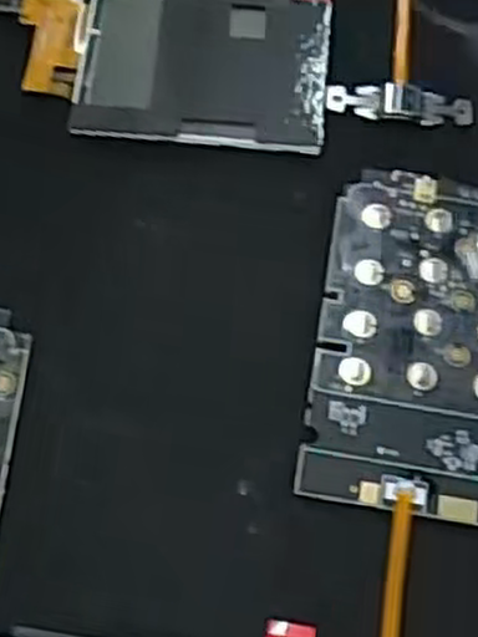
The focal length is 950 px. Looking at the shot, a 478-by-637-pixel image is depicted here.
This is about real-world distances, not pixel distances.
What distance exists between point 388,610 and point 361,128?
111 mm

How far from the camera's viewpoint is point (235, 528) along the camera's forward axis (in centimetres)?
19.8

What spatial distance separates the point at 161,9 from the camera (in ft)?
0.779

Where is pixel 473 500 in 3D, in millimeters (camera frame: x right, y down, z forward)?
(48, 38, 196)

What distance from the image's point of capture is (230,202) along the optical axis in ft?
0.737

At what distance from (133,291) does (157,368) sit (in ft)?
0.064

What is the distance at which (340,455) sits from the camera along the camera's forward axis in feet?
0.653

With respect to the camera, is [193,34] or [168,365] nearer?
[168,365]

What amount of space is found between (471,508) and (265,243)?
7.4 cm

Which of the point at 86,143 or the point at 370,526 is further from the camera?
the point at 86,143

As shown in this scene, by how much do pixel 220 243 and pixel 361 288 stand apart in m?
0.035

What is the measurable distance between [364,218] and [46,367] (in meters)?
0.078

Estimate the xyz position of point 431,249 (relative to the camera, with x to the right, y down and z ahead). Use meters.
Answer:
(0.044, -0.016, 0.215)

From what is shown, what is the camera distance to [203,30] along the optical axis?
0.236m

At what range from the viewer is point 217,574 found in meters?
0.196

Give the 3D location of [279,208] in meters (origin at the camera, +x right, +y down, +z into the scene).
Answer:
(0.010, -0.026, 0.223)

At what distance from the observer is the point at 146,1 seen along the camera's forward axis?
239 mm

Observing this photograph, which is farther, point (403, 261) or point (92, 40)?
point (92, 40)

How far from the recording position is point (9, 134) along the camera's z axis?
0.228 metres

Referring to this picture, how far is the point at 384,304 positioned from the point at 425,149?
0.144 feet

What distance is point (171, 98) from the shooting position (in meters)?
0.229
